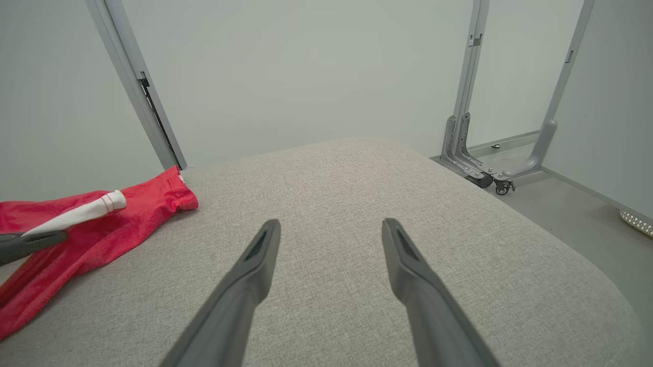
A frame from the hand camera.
In this image, the depth of the spot at <565, 290> is roughly 20 centimetres.
The camera sees the spot at <362, 288> at a depth of 21 centimetres.
From the viewpoint of this photo, the spot at <521, 139> is 118 centimetres away.
